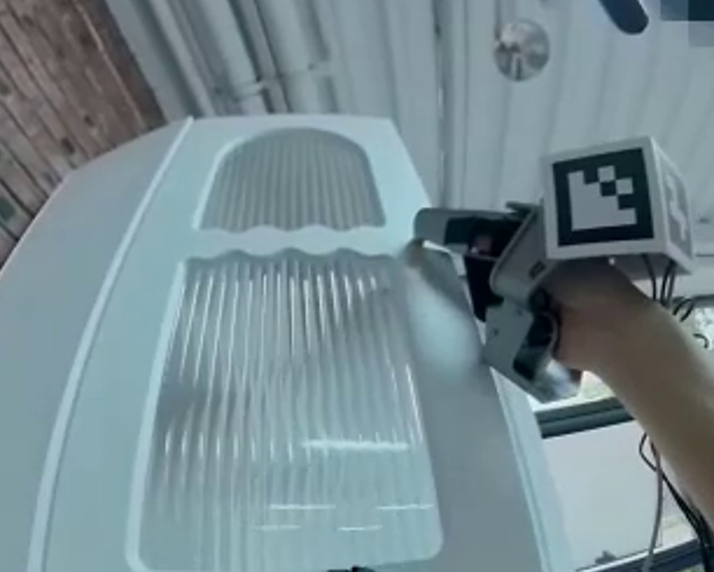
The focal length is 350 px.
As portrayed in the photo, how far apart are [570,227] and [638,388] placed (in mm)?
101

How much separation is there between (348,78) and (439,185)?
67.8 cm

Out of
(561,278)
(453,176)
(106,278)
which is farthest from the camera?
(453,176)

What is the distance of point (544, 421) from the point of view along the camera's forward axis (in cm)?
160.5

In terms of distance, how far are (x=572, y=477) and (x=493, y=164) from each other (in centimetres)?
160.0

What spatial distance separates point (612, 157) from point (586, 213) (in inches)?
1.40

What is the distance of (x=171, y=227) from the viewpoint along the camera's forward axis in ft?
1.076

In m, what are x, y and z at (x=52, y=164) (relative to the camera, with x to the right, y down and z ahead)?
(-0.560, -0.270, 0.562)

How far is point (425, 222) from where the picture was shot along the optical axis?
292 mm

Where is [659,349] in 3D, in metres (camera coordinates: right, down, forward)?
(0.172, 0.024, 0.167)

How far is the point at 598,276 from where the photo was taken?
202 mm

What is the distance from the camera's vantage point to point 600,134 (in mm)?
1610

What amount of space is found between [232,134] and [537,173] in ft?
5.712

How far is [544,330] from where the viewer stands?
0.727 feet

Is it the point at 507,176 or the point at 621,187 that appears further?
the point at 507,176

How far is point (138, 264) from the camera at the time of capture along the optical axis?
287 millimetres

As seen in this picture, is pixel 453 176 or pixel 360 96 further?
pixel 453 176

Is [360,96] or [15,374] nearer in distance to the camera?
[15,374]

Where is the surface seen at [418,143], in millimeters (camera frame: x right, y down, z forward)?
(279, -659, 1658)

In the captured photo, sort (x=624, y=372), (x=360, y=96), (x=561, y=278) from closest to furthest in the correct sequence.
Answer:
(x=624, y=372), (x=561, y=278), (x=360, y=96)

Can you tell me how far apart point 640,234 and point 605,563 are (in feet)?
5.992

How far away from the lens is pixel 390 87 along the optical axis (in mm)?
1475

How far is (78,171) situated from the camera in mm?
522
